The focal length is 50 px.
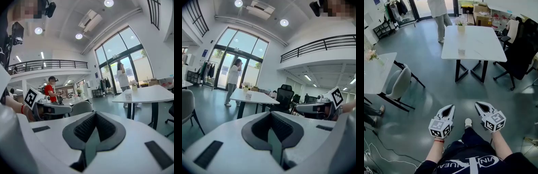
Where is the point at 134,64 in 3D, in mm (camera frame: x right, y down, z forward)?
(2734, -1381, 2162)

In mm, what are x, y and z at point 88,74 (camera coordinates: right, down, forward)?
(200, -1300, 5384)

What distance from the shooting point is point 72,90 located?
5966mm

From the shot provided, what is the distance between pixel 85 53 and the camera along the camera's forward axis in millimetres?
5310

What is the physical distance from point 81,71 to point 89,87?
65.54 inches

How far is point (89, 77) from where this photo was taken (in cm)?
541.9

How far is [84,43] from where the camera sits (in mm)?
4612

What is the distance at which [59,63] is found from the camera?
12.964 ft

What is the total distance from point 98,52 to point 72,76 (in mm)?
3416

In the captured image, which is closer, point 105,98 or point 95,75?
point 105,98

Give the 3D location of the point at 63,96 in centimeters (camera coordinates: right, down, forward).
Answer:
(-266.2, 103.8, 576.8)

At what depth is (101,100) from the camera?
129.08 inches

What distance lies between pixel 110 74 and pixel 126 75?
118.4 cm

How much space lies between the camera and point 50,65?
363.6 cm

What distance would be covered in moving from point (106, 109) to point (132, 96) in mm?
1699

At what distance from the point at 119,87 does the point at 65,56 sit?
5185mm

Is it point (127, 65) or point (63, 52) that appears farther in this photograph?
point (63, 52)

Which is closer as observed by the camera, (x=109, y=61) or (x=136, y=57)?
(x=136, y=57)

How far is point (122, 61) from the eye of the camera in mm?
2732

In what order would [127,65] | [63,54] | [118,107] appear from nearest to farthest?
[118,107]
[127,65]
[63,54]

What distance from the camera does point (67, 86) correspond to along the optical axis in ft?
19.646

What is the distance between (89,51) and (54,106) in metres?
5.978

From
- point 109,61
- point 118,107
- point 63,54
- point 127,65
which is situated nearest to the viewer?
point 118,107
